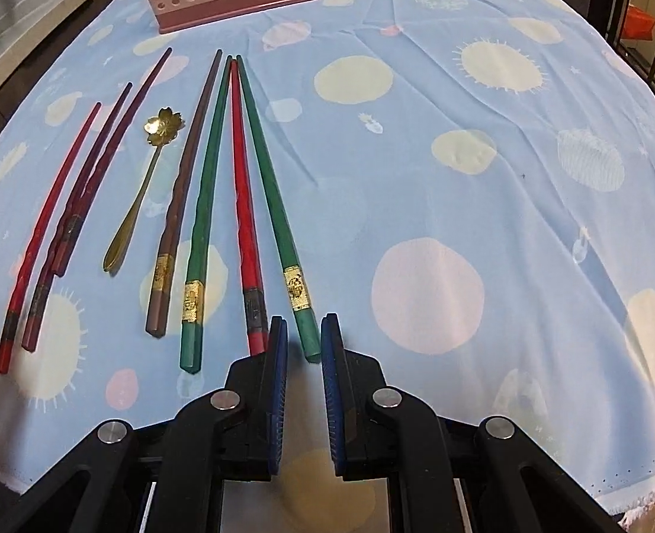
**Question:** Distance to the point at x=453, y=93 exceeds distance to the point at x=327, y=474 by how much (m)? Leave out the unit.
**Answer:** 0.083

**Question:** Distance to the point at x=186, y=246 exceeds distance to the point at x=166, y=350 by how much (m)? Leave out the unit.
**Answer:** 0.024

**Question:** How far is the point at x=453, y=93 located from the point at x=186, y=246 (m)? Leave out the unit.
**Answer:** 0.178

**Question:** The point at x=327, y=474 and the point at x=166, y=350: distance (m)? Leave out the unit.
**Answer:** 0.084

